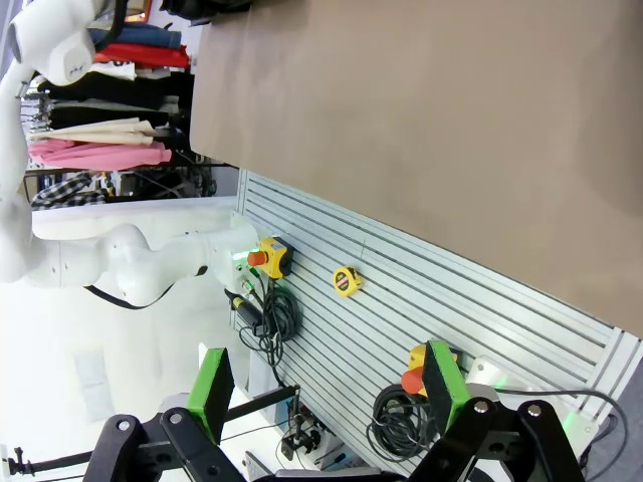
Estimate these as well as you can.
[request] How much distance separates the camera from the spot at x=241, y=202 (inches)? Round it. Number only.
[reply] 42
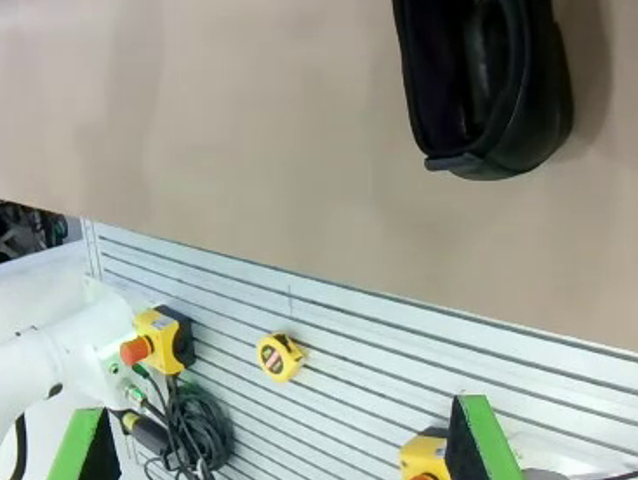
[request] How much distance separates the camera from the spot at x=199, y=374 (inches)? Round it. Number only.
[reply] 37
